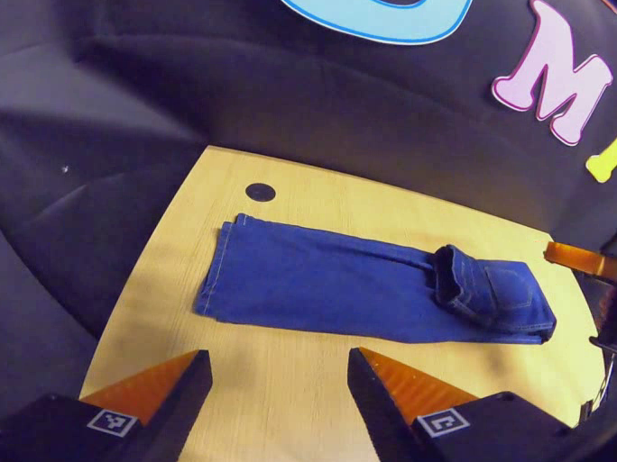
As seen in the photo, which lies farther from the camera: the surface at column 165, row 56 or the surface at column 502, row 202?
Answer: The surface at column 502, row 202.
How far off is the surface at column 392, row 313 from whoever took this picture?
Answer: 14.5 inches.
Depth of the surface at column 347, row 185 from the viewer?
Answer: 22.8 inches.
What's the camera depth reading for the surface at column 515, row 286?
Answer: 18.4 inches.
